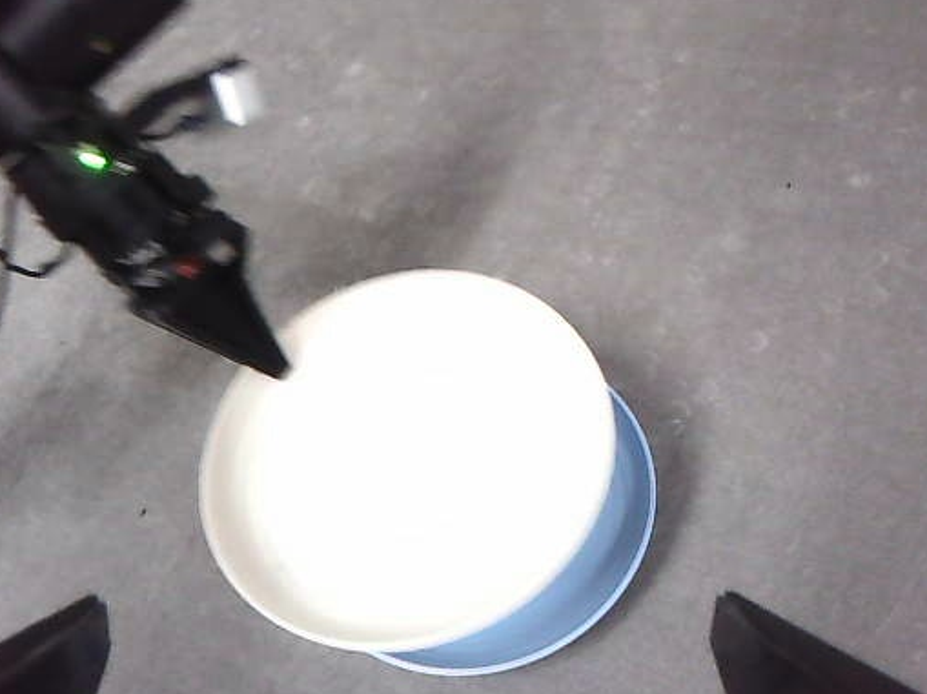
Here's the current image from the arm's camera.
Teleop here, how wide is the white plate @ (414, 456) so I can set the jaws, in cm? 22.5
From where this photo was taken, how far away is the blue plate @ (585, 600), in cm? 40.3
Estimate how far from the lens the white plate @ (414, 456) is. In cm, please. 39.1
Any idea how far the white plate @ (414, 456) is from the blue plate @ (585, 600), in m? 0.111
